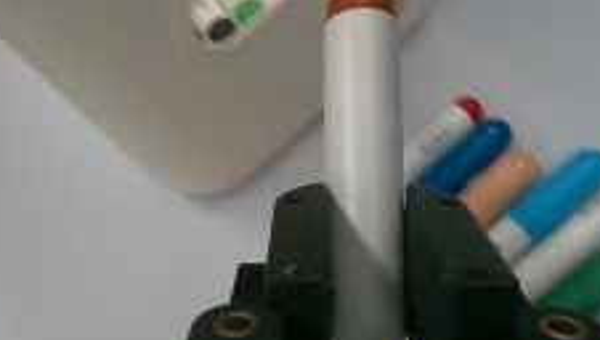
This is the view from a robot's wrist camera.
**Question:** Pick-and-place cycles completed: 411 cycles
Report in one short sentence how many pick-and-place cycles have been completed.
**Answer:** 411 pick-and-place cycles have been completed.

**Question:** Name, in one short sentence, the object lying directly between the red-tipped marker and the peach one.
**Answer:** The dark blue marker lies between them.

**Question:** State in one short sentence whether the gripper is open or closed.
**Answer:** The gripper is closed around a white marker.

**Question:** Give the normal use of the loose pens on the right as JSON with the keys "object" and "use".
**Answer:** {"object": "markers", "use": "drawing, colouring or writing"}

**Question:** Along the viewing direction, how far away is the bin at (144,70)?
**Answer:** 18.1 centimeters

